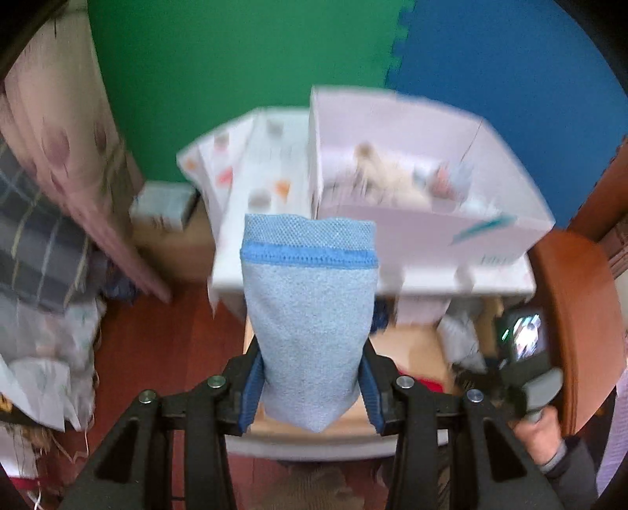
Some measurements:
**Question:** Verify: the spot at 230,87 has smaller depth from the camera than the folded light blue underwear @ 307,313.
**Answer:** No.

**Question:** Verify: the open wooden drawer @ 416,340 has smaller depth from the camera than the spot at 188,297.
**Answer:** Yes.

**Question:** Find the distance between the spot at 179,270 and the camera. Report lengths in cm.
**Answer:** Looks like 68 centimeters.

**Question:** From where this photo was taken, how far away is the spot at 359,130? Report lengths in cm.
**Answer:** About 34 centimeters from the camera.

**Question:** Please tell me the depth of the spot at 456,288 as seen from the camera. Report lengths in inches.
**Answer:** The spot at 456,288 sits about 11 inches away.

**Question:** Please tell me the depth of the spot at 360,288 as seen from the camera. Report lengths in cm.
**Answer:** Close to 8 centimeters.

